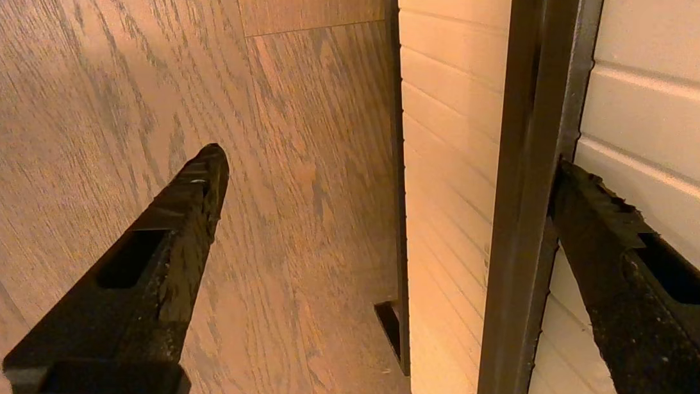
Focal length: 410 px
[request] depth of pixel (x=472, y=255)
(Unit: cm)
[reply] approximately 22.2 cm
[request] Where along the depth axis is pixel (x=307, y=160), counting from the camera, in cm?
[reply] approximately 39.7 cm
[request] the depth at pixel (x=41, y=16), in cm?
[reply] approximately 28.5 cm
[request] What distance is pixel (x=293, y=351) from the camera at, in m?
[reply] approximately 0.512 m
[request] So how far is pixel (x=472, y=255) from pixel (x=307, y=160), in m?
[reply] approximately 0.215 m
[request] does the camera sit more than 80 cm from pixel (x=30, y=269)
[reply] no
